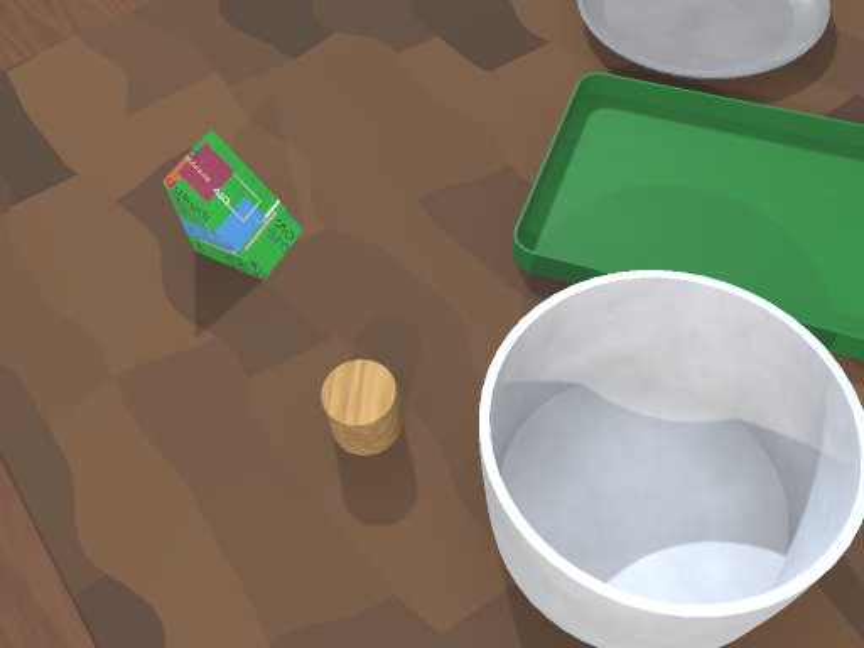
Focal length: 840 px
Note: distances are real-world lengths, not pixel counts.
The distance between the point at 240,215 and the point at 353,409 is 7 inches.
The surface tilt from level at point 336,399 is 0 degrees.
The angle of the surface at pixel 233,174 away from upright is 40 degrees.
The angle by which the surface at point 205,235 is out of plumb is 1 degree.
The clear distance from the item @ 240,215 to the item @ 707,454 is 8 inches.
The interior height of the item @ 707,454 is 4 inches.
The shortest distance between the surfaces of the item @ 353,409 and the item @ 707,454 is 2 inches.
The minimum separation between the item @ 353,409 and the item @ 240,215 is 4 inches.
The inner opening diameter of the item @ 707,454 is 6 inches.
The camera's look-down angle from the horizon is 56 degrees.
